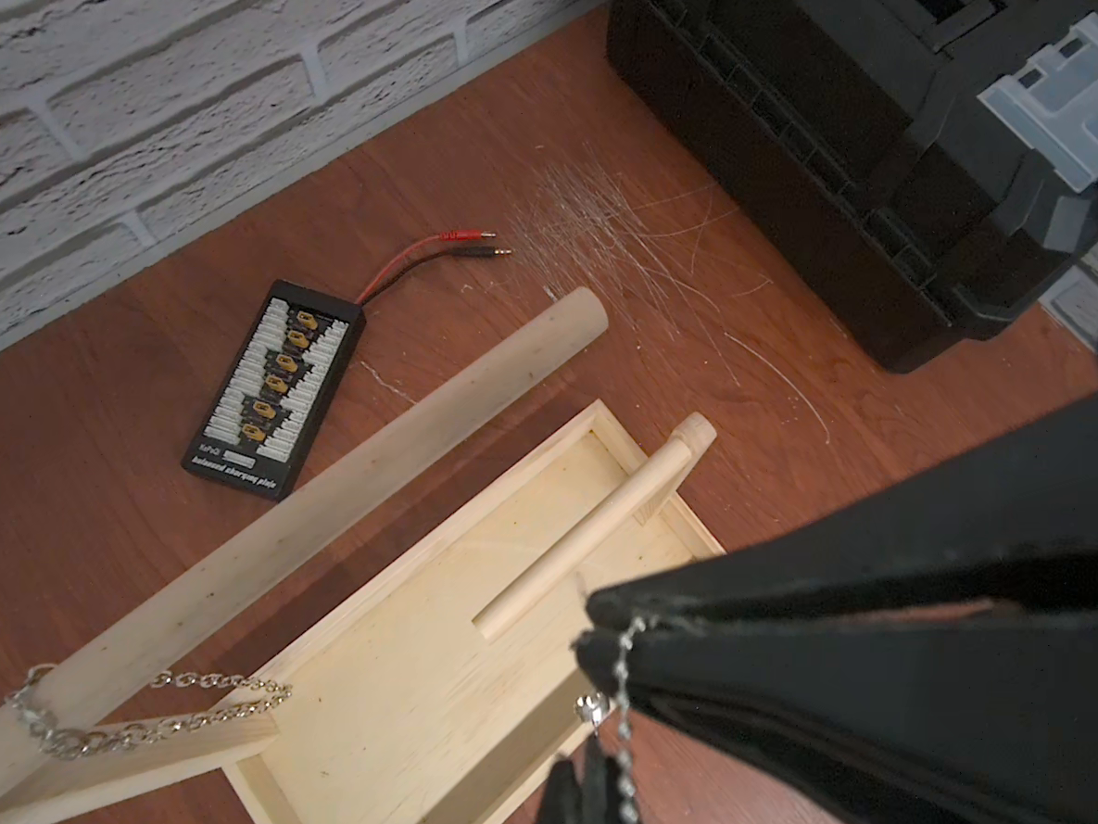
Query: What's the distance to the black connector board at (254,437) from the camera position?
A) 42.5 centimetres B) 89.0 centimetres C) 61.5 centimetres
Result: A)
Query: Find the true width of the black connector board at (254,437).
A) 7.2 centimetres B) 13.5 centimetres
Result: A)
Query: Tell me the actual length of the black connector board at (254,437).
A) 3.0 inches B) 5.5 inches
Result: B)
